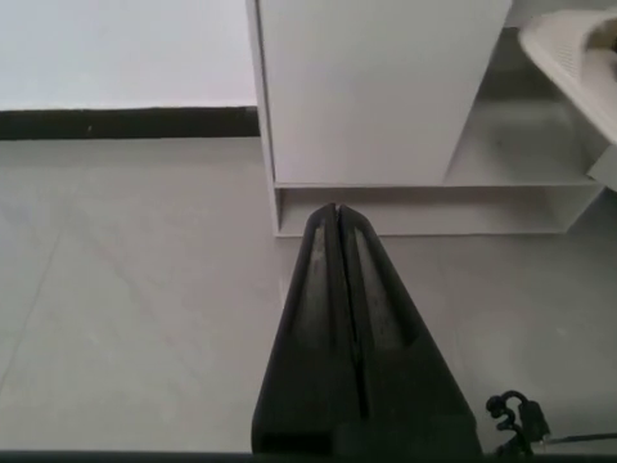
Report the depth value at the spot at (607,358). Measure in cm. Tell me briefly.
67.7 cm or so.
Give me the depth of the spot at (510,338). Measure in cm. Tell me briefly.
Depth: 69.2 cm.
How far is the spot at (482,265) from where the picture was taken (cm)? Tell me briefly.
It's 76.8 cm away.
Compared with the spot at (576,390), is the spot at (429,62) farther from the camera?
No.
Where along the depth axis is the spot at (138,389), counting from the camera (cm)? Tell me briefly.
Roughly 62.5 cm from the viewpoint.
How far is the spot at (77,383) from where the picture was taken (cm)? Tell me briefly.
62.9 cm.
